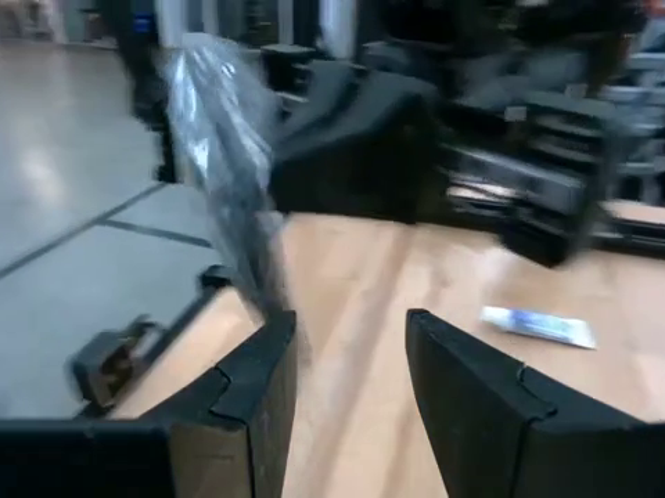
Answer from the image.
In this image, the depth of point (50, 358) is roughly 5.0 ft.
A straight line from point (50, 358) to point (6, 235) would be 3.8 ft long.
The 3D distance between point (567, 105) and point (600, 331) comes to 1.3 ft.
